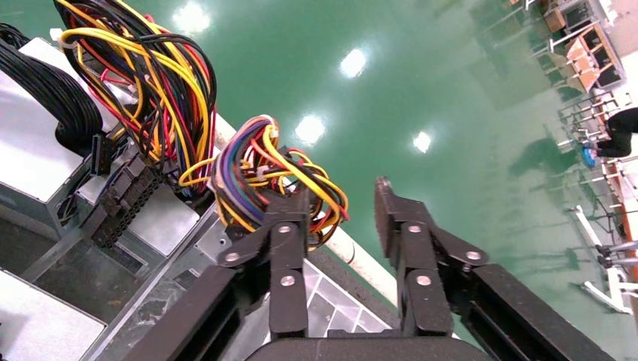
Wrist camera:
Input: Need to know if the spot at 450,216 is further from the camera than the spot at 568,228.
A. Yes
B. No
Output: B. No
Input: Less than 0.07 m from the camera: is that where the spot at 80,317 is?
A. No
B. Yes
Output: A. No
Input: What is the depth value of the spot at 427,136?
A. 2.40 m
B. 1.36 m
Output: A. 2.40 m
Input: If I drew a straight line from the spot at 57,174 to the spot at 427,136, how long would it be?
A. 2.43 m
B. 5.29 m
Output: A. 2.43 m
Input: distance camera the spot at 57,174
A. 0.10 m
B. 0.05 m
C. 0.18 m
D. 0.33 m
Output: C. 0.18 m
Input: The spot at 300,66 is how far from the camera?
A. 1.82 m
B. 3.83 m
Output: A. 1.82 m
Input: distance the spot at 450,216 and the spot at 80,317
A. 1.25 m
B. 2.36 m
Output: B. 2.36 m
